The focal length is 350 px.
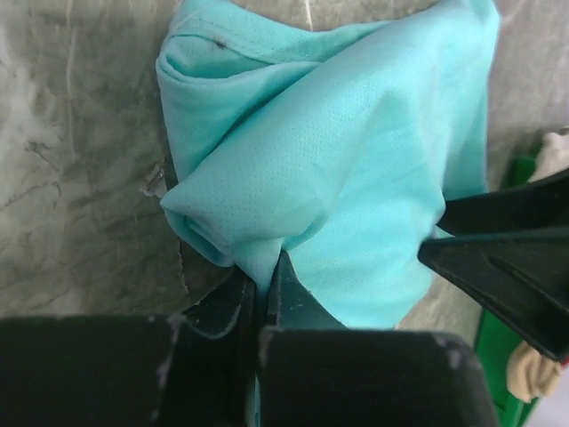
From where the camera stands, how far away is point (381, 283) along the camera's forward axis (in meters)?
0.18

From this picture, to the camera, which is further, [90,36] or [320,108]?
[320,108]

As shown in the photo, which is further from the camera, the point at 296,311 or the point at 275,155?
the point at 275,155

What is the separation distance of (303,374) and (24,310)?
0.11m

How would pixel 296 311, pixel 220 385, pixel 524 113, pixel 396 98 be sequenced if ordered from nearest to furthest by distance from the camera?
pixel 220 385, pixel 296 311, pixel 396 98, pixel 524 113

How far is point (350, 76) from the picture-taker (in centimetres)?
12.5

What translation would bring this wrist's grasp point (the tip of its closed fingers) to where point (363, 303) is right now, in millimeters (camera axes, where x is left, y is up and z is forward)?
(-48, -28, 32)

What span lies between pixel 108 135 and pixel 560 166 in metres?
0.39

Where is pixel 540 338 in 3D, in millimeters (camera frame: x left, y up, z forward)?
(-126, -60, 168)

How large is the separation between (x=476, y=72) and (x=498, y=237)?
92 millimetres

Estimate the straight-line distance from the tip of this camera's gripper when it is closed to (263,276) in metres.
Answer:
0.04

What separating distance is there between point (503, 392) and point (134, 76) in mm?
505

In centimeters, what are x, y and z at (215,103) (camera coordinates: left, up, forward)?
(2.2, 3.6, 11.1)

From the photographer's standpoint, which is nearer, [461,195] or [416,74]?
[416,74]

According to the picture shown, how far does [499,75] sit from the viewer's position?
11.72 inches

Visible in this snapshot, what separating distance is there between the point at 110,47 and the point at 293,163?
6.4cm

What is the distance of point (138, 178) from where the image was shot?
0.376 feet

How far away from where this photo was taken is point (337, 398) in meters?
0.03

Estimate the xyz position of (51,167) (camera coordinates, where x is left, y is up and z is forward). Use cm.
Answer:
(6.6, 1.4, 9.8)

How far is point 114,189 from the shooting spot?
0.11 metres

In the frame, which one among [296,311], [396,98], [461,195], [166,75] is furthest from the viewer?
[461,195]

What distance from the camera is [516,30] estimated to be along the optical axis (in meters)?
0.30

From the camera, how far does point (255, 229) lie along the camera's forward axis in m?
0.11

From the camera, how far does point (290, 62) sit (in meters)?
0.13

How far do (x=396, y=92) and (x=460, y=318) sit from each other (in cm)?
32.7

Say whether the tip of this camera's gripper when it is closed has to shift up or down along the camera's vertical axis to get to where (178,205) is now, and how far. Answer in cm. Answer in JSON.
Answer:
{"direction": "up", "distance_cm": 2.1}

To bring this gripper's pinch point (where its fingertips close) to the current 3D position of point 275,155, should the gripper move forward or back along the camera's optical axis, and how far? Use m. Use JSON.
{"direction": "back", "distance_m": 0.039}
